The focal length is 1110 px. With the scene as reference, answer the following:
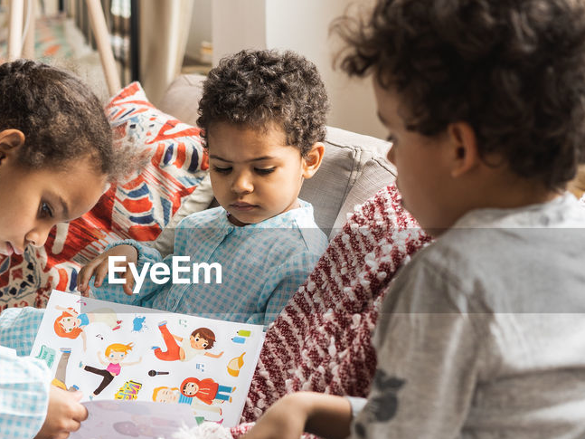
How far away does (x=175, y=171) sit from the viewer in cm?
215

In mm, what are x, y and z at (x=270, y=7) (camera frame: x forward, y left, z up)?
(2814, 55, 530)

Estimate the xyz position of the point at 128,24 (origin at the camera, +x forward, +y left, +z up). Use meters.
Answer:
(3.97, 0.58, 0.69)

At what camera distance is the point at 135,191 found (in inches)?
83.5

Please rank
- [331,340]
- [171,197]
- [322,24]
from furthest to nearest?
[322,24]
[171,197]
[331,340]

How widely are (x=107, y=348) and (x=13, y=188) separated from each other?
284 mm

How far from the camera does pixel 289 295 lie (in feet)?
5.36

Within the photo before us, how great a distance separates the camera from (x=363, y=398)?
3.88 feet

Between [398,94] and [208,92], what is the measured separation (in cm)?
81

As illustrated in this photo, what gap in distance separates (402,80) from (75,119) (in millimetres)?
543

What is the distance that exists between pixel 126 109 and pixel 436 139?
1.44 meters

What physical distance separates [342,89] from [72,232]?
0.88m

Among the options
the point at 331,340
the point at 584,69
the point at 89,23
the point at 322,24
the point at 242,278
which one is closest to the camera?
the point at 584,69

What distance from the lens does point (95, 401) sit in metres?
1.41

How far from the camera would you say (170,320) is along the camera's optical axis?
152 centimetres

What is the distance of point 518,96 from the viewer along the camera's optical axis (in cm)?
89

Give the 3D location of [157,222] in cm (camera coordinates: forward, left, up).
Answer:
(210, 26, -1)

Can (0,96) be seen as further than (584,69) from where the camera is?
Yes

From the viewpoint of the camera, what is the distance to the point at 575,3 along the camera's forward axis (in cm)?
92

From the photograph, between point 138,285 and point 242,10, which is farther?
point 242,10

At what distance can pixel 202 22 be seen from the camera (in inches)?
169

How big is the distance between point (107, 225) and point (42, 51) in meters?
1.77
